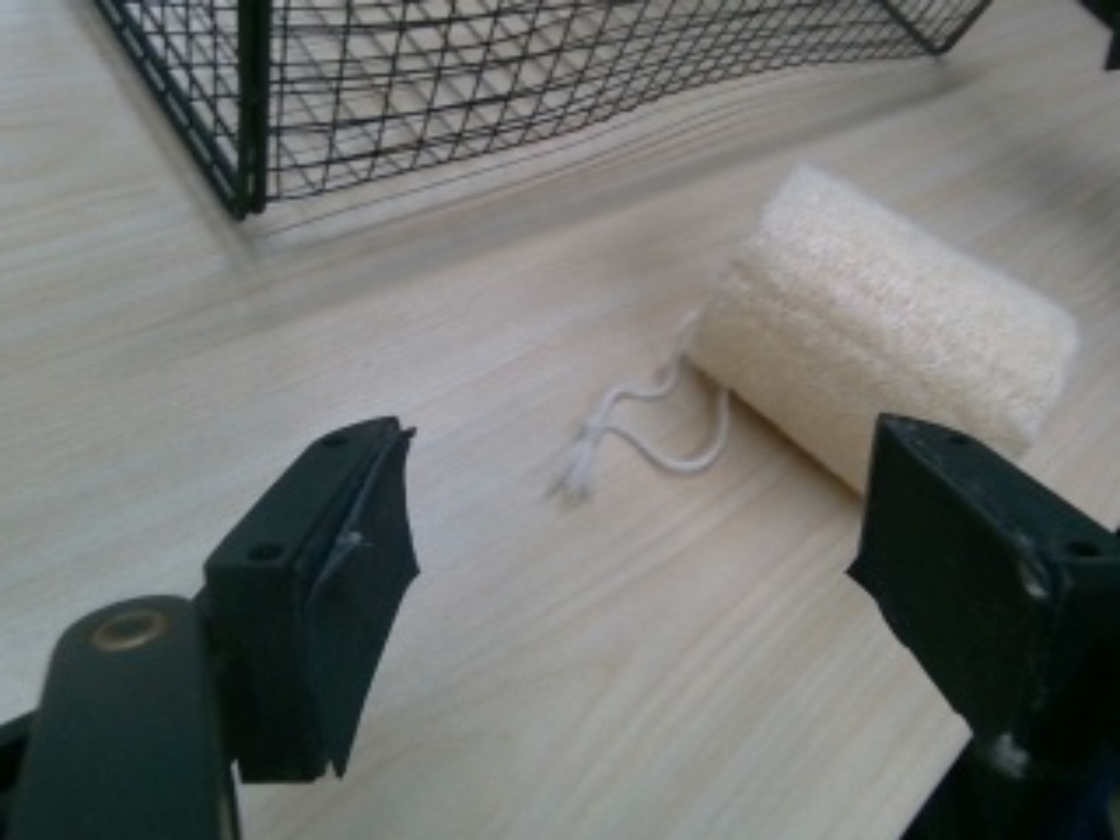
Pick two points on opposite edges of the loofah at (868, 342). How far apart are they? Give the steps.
True size: about 7.7 cm
Endpoints: (735, 259), (1029, 443)
Size in pixels = sqrt((1029 - 735)^2 + (443 - 259)^2) = 347 px
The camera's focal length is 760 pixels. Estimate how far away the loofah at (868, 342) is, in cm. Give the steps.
Distance from the camera = focal length * true size / size in pixels = 760 * 7.7 / 347 = 16.9 cm
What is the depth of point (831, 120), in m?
0.32
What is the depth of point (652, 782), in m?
0.16
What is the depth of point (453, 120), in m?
0.24
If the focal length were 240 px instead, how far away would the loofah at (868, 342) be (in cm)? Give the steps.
Distance from the camera = focal length * true size / size in pixels = 240 * 7.7 / 347 = 5.3 cm
